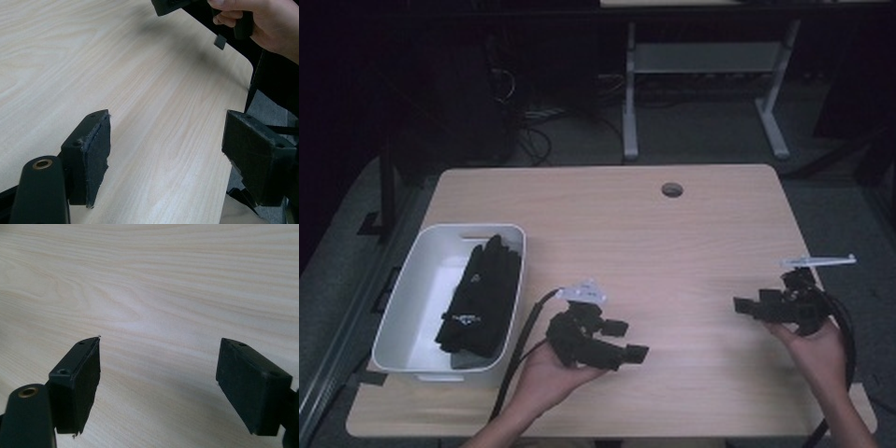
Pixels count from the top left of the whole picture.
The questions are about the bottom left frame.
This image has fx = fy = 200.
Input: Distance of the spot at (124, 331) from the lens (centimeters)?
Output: I'd estimate 17.9 cm.
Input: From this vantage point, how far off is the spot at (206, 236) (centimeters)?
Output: Close to 20.0 cm.
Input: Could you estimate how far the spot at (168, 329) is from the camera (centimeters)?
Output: Maybe 16.9 cm.
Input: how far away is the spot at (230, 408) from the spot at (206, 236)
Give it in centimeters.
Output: They're about 15.8 cm apart.
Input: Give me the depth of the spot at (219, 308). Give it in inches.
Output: About 6.5 in from the camera.
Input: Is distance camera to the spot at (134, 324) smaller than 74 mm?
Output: no
